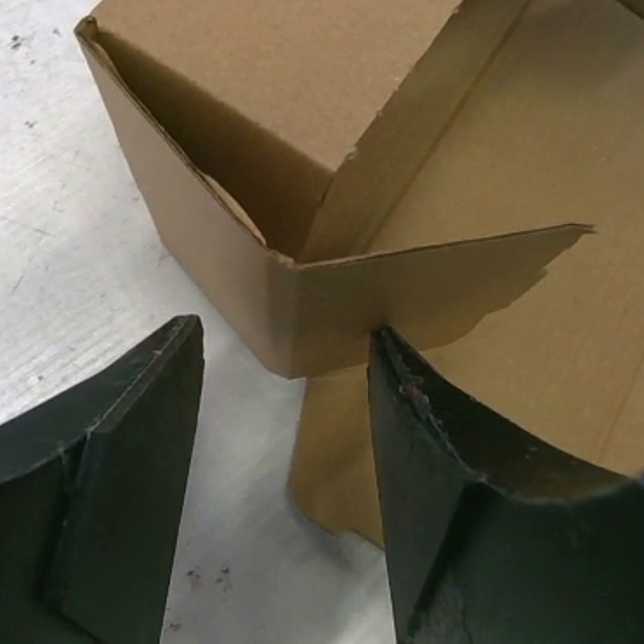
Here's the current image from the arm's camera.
<question>What's the spacing between the jaw tips and the paper box near (381,105) (meters)? Just the number.</question>
<answer>0.06</answer>
